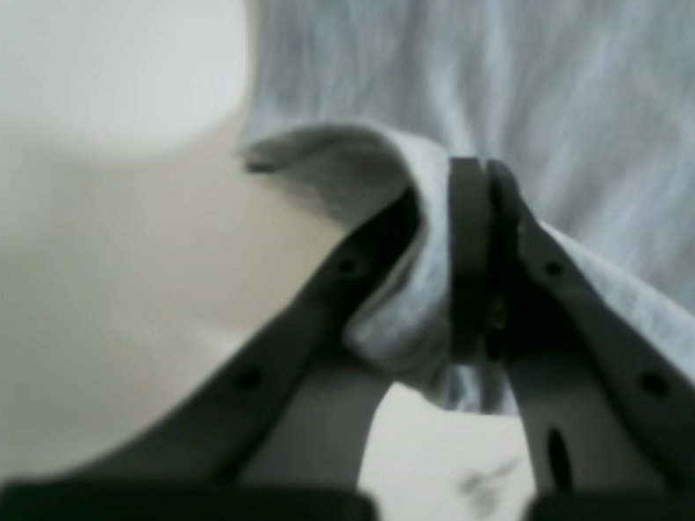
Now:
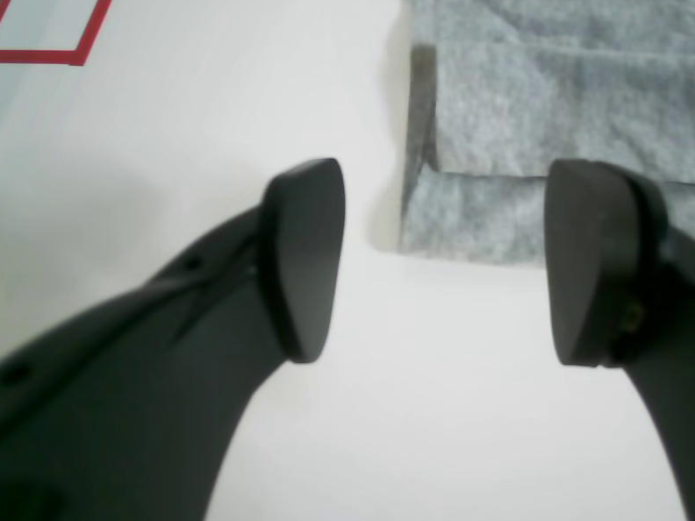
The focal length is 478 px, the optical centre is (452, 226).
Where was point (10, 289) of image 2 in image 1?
out of view
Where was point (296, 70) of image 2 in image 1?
out of view
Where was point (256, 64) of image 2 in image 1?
out of view
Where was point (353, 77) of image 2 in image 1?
out of view
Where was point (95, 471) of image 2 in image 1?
on the gripper
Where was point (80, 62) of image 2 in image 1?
out of view
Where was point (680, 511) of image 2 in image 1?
hidden
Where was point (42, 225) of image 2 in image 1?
out of view
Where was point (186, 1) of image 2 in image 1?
out of view
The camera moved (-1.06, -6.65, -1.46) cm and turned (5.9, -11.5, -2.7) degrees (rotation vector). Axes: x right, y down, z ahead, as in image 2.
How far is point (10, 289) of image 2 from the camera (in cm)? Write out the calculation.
In image 1: out of view, so can't triangulate
Estimated depth ~ 24.7 cm
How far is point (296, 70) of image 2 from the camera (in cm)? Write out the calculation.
In image 1: out of view, so can't triangulate
Estimated depth ~ 26.0 cm
